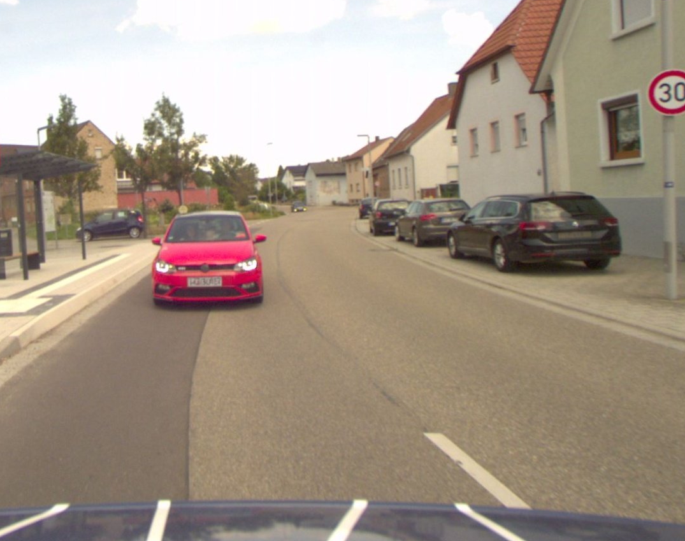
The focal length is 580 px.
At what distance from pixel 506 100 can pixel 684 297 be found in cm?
1482

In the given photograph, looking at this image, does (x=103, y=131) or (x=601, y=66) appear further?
(x=103, y=131)

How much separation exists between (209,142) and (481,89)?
15.4 meters

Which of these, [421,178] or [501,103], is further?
[421,178]

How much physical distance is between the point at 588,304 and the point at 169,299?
5981 mm

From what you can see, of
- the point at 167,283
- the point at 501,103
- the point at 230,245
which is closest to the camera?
the point at 167,283

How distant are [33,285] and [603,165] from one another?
42.9ft

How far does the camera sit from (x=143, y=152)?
84.5ft

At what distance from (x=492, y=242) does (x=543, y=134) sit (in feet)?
32.0

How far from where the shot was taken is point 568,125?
16.7 meters

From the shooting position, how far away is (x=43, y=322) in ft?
22.7

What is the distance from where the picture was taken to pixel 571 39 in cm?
1609

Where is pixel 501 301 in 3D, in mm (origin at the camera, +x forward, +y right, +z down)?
(9913, 2128, 402)

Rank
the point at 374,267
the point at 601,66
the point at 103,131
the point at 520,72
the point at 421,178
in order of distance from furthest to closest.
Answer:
the point at 103,131, the point at 421,178, the point at 520,72, the point at 601,66, the point at 374,267

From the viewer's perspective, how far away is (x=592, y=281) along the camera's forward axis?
11634mm

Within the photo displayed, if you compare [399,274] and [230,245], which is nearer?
[230,245]

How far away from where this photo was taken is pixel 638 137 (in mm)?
15017

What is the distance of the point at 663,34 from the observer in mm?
13464

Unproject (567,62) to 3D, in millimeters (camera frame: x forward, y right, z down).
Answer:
(16333, 5175, -5262)

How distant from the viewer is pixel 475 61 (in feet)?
81.5

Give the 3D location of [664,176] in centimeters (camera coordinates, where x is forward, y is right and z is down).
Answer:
(1401, 599, -201)

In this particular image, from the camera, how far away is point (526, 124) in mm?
22534

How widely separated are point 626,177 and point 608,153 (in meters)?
0.80
